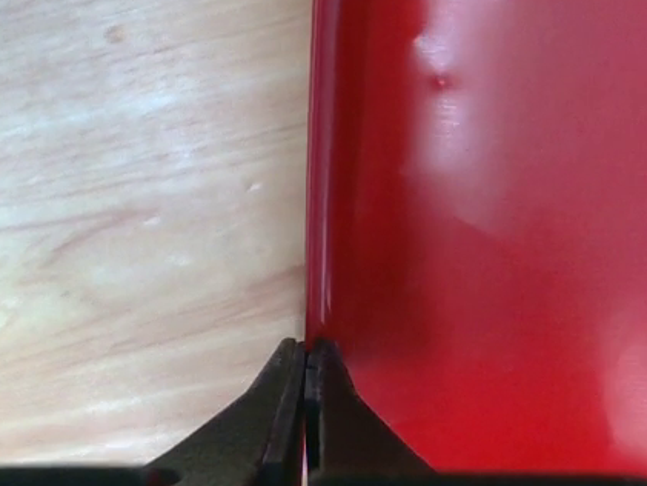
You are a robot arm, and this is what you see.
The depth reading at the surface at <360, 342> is 6.0 in.
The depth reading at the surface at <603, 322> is 5.9 in.
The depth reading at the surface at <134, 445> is 7.1 in.
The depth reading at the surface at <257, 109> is 5.0 in.
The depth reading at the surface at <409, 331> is 6.0 in.
